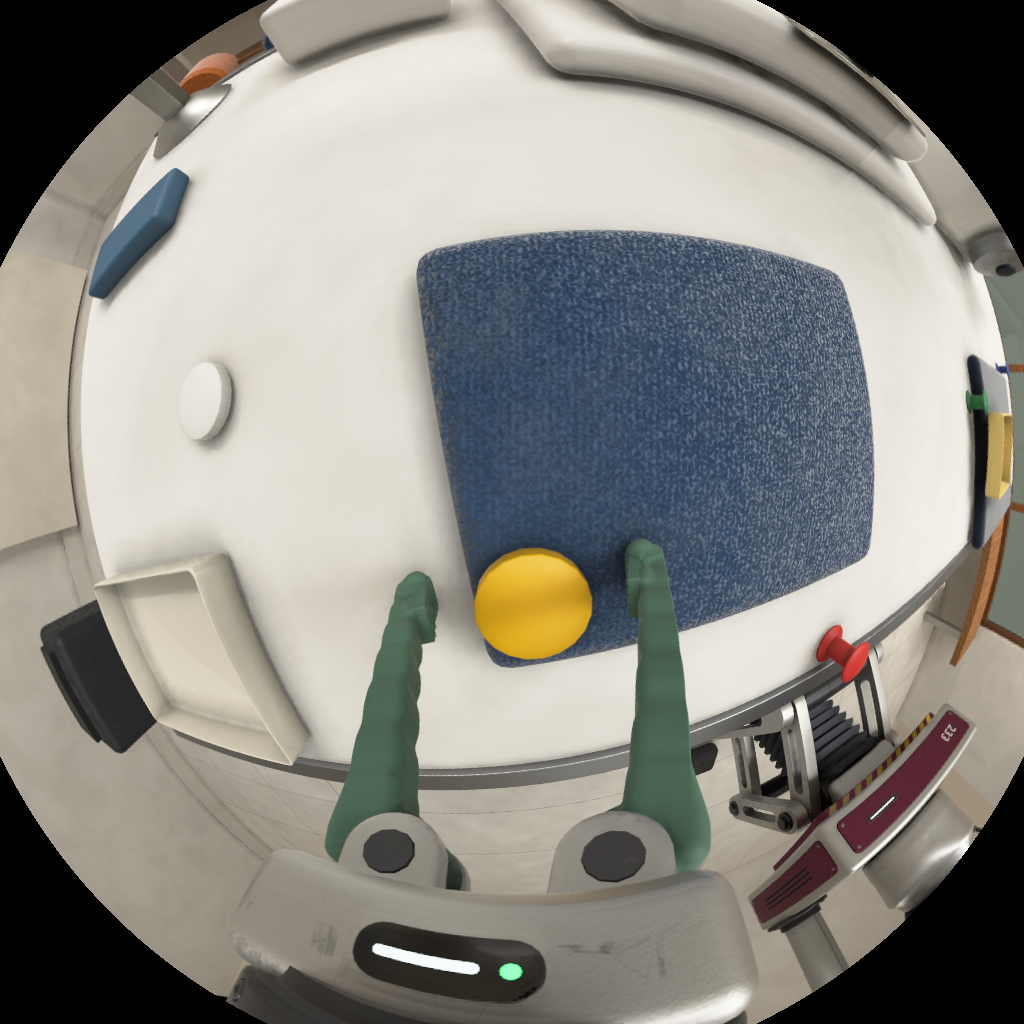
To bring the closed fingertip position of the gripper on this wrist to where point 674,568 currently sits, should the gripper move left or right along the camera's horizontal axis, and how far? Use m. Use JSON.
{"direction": "right", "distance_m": 0.077}

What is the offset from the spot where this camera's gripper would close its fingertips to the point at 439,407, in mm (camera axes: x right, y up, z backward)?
(-43, 83, 15)

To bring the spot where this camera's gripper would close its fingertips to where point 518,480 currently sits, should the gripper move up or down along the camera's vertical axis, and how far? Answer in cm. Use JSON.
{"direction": "up", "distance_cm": 4.8}

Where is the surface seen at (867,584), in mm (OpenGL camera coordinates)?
(356, -73, -203)

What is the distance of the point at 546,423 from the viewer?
0.152 metres

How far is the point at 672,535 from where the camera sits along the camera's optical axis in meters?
0.162

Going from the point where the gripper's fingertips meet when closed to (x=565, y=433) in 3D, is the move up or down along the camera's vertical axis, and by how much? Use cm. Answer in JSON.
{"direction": "up", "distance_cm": 7.0}

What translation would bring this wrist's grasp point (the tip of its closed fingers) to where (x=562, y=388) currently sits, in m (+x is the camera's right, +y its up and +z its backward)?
(0.015, 0.090, 0.021)

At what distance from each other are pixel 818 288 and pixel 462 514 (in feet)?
0.940

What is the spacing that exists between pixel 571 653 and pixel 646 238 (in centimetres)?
23.3

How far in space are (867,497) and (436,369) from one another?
31.2cm

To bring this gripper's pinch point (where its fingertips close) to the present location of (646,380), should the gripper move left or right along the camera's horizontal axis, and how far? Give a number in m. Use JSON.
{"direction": "right", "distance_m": 0.056}

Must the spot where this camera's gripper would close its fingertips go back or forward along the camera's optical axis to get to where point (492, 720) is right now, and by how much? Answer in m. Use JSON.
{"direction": "forward", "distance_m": 0.045}

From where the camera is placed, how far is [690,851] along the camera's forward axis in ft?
0.090

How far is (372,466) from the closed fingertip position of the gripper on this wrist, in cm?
10.7

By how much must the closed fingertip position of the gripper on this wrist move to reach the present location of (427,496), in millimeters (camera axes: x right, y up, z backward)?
(-55, 42, -16)

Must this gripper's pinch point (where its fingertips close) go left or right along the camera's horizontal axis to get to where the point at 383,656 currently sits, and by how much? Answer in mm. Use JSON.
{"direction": "left", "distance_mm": 51}

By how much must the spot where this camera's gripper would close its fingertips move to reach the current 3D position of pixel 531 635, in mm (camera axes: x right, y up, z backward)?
(1, -24, 17)

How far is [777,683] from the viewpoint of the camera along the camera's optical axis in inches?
8.59

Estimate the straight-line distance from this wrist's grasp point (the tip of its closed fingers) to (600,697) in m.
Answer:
0.119
